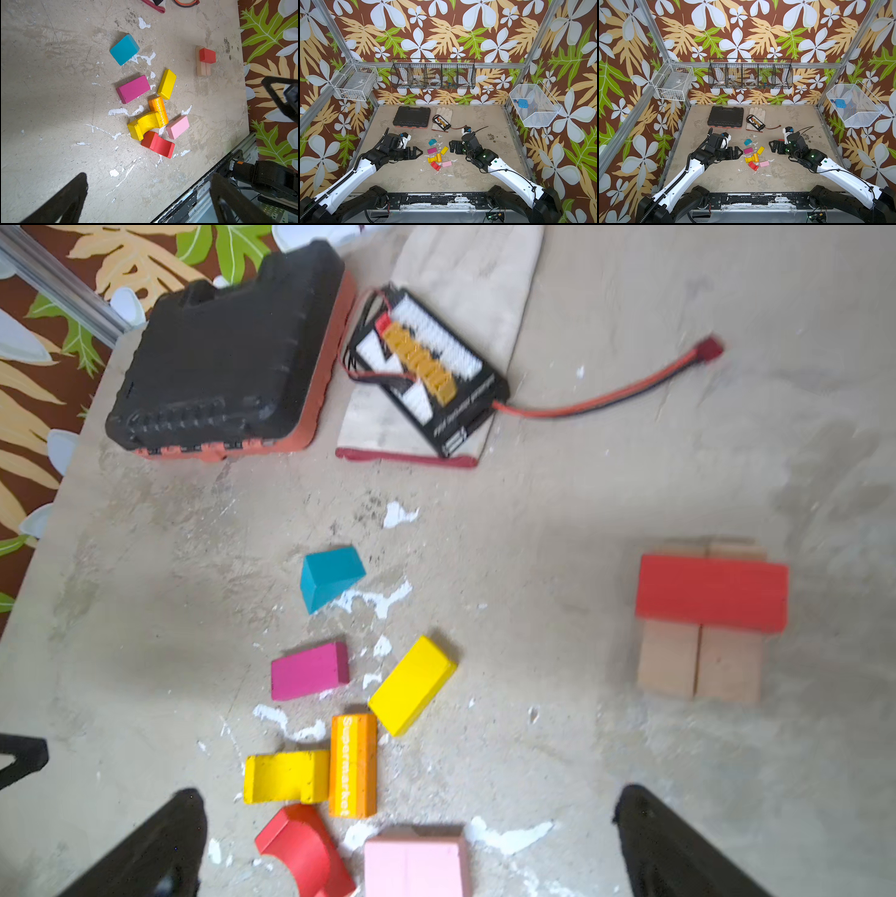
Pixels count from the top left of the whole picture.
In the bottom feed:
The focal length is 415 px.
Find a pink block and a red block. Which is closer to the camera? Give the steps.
Pink block: pixel (416, 873), depth ≈ 23.4 cm
Red block: pixel (712, 594), depth ≈ 19.8 cm
Compare the depths: 19.8 < 23.4
Closer to the camera: red block
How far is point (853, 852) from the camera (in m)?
0.176
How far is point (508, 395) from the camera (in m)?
0.304
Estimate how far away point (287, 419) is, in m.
0.358
